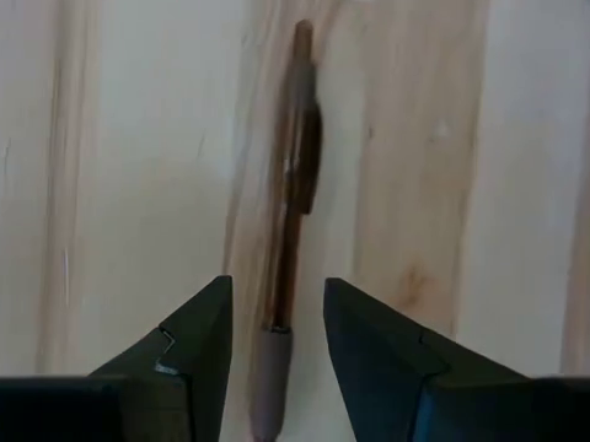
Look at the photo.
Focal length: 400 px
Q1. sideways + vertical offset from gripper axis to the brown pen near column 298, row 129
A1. 0.8 cm right; 4.0 cm up

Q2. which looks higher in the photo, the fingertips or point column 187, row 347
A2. the fingertips

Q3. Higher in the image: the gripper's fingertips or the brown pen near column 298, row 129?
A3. the brown pen near column 298, row 129

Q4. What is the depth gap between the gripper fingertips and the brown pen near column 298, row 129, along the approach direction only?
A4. ~3.7 cm

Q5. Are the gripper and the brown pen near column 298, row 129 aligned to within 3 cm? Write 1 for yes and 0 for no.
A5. 0

